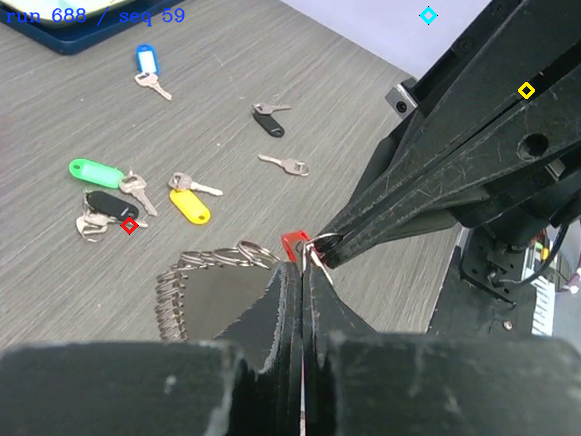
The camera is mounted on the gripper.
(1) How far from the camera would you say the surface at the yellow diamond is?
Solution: Roughly 13.8 cm.
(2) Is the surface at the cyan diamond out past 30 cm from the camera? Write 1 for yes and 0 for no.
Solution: 1
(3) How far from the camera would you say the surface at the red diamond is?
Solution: Maybe 38.6 cm.
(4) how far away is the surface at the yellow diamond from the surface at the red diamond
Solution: 33.7 cm or so.
